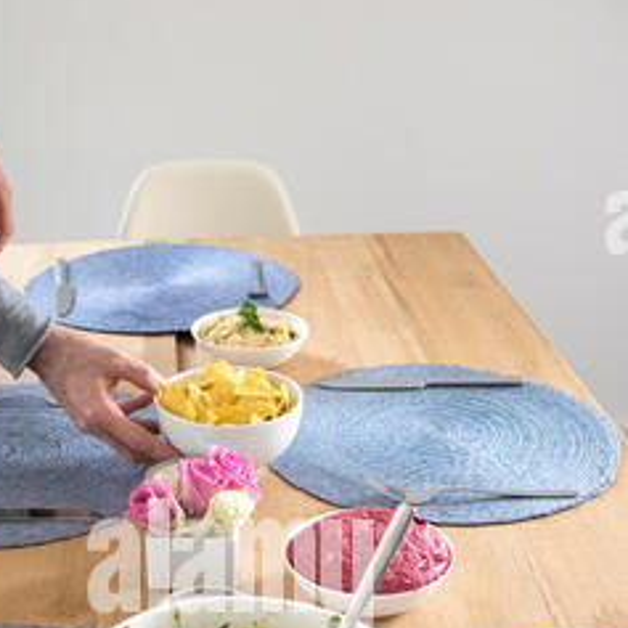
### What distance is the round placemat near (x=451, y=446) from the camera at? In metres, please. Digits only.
1.80

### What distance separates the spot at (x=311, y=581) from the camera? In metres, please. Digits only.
1.49

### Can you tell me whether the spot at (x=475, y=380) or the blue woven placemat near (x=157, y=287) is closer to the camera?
spot at (x=475, y=380)

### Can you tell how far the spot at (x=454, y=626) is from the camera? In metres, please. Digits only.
1.48

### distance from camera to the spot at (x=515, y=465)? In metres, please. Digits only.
1.76

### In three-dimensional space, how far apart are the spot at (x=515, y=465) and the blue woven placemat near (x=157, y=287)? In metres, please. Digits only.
0.65

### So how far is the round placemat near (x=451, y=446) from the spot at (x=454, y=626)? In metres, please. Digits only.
0.36

